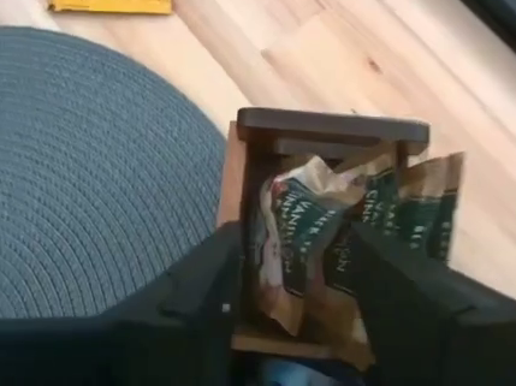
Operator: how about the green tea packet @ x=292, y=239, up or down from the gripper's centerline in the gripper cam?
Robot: down
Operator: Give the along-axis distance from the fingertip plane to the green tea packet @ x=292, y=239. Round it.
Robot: 2 centimeters
